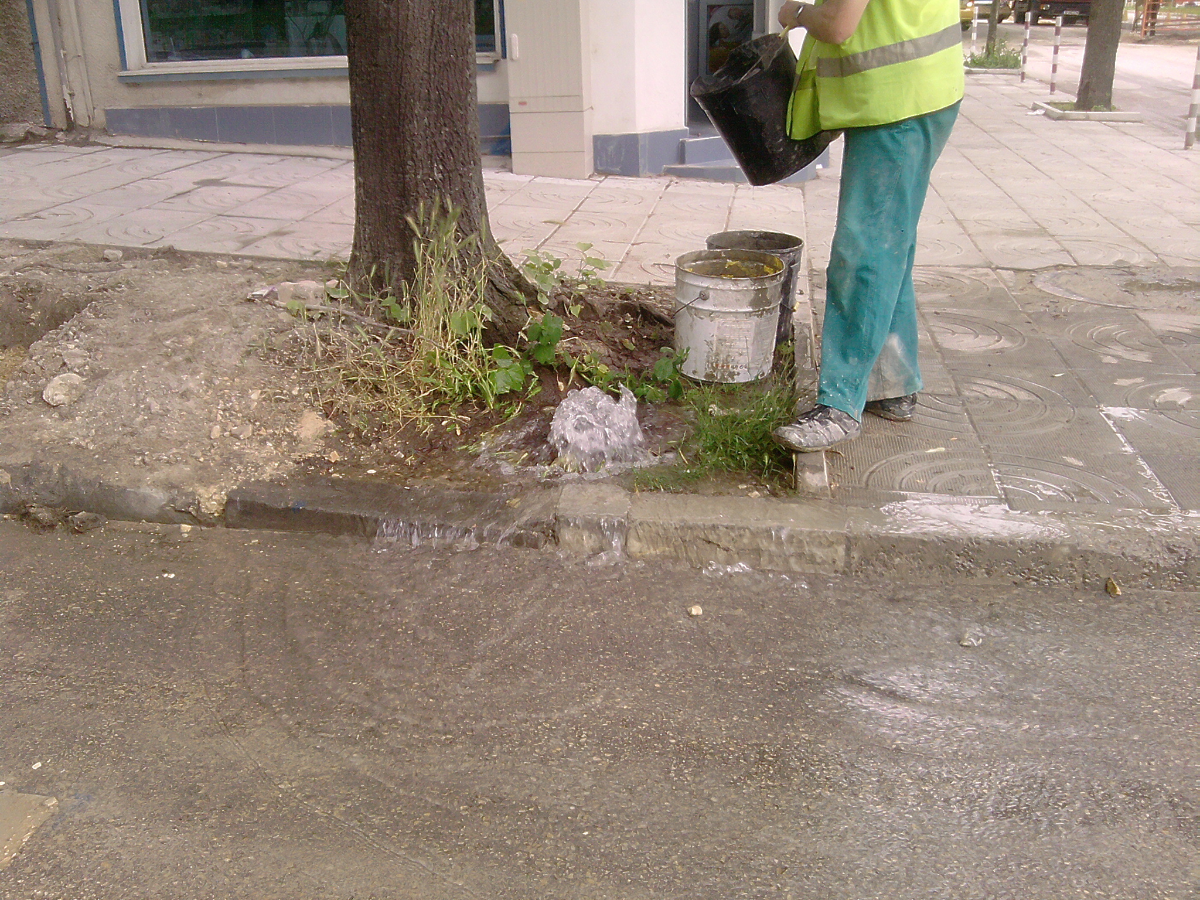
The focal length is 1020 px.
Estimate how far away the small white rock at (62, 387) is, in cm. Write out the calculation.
Edge pixels: (42, 391), (80, 391)
Actual size: about 14.3 cm
Size in pixels = 80 - 42 = 38 px
Depth = focal length * actual size / size in pixels = 1020 * 14.3 / 38 = 383.8 cm
